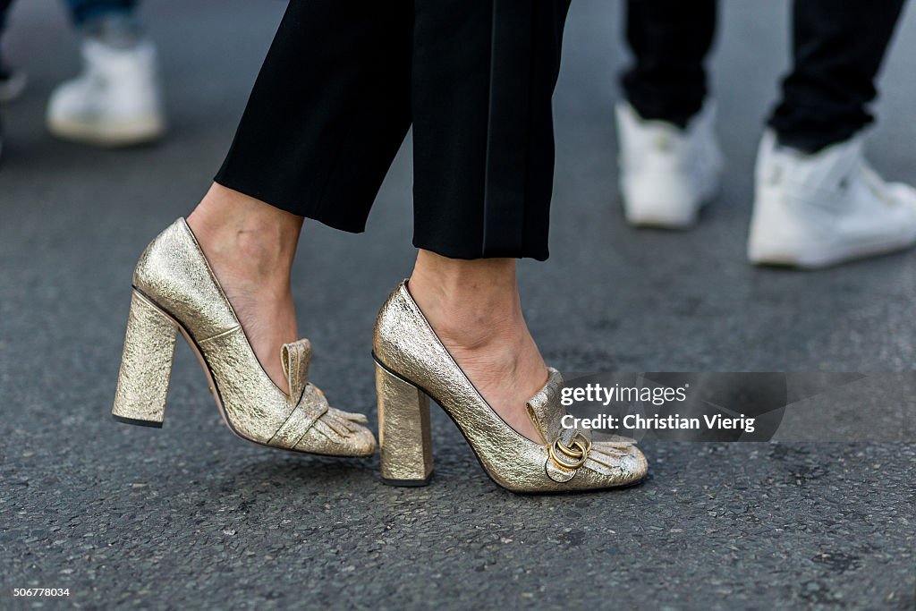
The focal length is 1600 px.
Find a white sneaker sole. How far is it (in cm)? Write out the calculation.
Location: (108, 130)
Edges: (47, 129), (164, 131)
Size in the image = sqrt((164 - 47)**2 + (131 - 129)**2) = 117 px
Physical size ~ 17.3 cm
Distance from the camera = focal length * physical size / size in the image = 1600 * 17.3 / 117 = 236.6 cm
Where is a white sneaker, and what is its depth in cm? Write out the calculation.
Location: (666, 167)
Edges: (663, 121), (670, 228)
Size in the image = sqrt((670 - 663)**2 + (228 - 121)**2) = 107 px
Physical size ~ 13.6 cm
Distance from the camera = focal length * physical size / size in the image = 1600 * 13.6 / 107 = 203.4 cm
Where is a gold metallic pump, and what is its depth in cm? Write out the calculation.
Location: (474, 418)
Edges: (376, 366), (631, 484)
Size in the image = sqrt((631 - 376)**2 + (484 - 366)**2) = 281 px
Physical size ~ 22.7 cm
Distance from the camera = focal length * physical size / size in the image = 1600 * 22.7 / 281 = 129.3 cm
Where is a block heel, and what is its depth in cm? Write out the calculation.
Location: (145, 366)
Edges: (139, 424), (150, 303)
Size in the image = sqrt((150 - 139)**2 + (424 - 303)**2) = 121 px
Physical size ~ 9.9 cm
Distance from the camera = focal length * physical size / size in the image = 1600 * 9.9 / 121 = 130.9 cm
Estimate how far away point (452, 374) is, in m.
1.274
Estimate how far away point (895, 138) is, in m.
2.346
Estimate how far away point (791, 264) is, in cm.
184.5
